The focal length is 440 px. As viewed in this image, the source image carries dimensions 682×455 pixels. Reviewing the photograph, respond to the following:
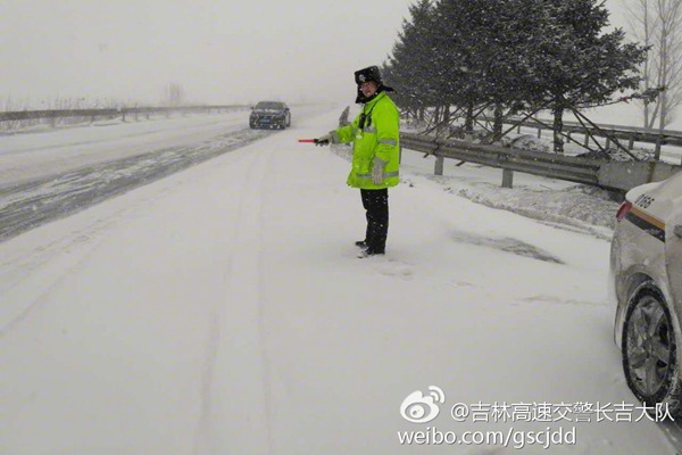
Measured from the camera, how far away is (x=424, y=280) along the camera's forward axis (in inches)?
170

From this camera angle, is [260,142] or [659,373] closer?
[659,373]

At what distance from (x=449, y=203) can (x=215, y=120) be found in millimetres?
28484

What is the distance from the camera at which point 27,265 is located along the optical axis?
431 centimetres

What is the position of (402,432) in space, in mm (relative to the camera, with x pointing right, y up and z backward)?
(322, -1067, -2312)

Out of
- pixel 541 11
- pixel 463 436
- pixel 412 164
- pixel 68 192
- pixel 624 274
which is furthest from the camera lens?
pixel 412 164

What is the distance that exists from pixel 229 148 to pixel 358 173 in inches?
460

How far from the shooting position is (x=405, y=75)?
3156 centimetres

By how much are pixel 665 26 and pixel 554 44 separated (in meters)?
23.0

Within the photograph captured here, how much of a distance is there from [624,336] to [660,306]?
0.43m

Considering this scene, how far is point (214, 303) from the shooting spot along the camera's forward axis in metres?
3.65

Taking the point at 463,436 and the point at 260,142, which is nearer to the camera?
the point at 463,436

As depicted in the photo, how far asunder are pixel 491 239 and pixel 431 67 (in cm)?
1848

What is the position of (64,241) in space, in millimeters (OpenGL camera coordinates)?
(-3140, -161, -5047)

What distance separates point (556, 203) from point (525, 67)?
6.62 m

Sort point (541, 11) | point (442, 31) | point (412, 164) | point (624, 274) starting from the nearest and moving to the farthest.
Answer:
point (624, 274) → point (541, 11) → point (412, 164) → point (442, 31)

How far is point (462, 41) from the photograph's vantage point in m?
17.8

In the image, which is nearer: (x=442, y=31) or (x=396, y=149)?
(x=396, y=149)

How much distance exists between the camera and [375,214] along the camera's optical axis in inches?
192

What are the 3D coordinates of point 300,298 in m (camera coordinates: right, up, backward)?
(-0.35, -0.61, -3.83)

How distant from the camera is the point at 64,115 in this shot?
19.8 m

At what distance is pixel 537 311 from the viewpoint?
146 inches

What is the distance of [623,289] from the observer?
9.45 ft
